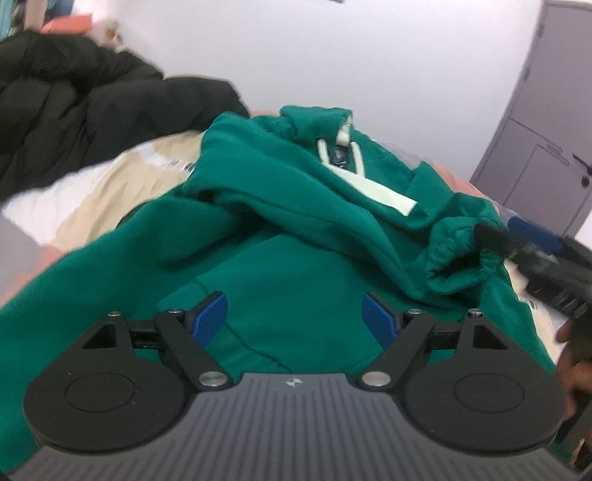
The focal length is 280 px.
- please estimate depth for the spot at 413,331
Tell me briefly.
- In camera coordinates, the spot at 413,331 has a depth of 8.2cm.
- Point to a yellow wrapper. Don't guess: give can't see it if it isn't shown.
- can't see it
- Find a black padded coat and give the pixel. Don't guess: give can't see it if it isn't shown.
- 74,107
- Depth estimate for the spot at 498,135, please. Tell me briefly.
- The camera is separated from the spot at 498,135 by 138.0cm.
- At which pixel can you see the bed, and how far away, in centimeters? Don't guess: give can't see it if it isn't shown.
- 100,185, 27.6cm
